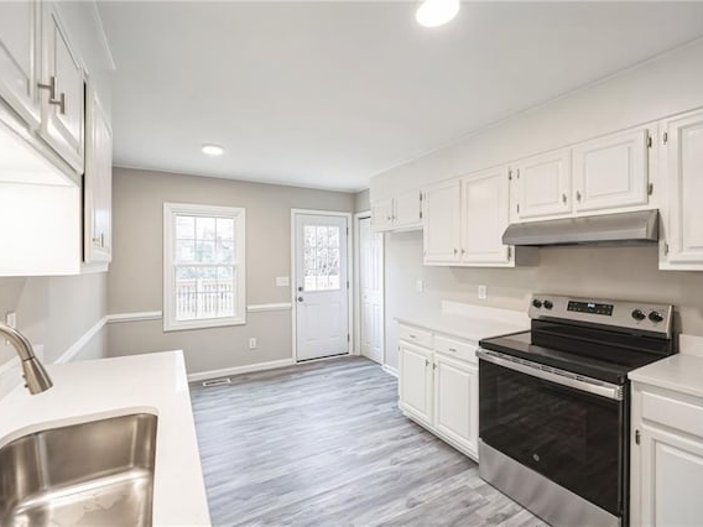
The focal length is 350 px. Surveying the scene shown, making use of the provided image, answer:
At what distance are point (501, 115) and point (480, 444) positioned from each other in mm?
2280

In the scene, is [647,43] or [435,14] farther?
[647,43]

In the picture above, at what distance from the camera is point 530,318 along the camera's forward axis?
259 centimetres

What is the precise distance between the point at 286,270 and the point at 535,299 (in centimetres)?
312

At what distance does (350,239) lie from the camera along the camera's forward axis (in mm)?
5202

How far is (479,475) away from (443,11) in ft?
8.70

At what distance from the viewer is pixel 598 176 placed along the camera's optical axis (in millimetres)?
2091

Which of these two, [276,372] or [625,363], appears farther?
[276,372]

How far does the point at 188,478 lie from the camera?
844 mm

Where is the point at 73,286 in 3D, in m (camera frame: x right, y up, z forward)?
(-1.96, -0.16, 2.39)

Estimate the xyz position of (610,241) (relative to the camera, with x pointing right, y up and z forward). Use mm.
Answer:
(1444, 120, 1999)

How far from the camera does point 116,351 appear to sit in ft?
12.4

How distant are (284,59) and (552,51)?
137cm

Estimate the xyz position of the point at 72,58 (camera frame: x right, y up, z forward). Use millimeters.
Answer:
(-887, 649, 1077)

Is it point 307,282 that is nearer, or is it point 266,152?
point 266,152

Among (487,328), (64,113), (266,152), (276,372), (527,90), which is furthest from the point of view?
(276,372)

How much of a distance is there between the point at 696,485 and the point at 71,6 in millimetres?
2940

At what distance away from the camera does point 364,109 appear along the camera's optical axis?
244cm

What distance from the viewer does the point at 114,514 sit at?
3.14ft

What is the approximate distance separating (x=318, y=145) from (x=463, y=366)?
2212 mm

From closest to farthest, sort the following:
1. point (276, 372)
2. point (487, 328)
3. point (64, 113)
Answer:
1. point (64, 113)
2. point (487, 328)
3. point (276, 372)

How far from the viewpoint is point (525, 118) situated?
2.49 meters

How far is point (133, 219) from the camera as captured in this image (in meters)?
3.82
